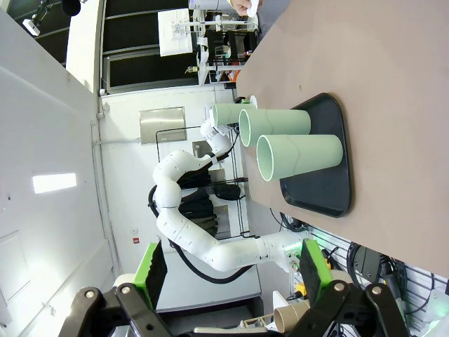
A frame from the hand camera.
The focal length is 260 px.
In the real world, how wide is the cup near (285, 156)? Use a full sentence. The cup near (285, 156) has a width of 7.2 cm.
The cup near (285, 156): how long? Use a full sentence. Taking its longest dimension, the cup near (285, 156) measures about 17.2 cm.
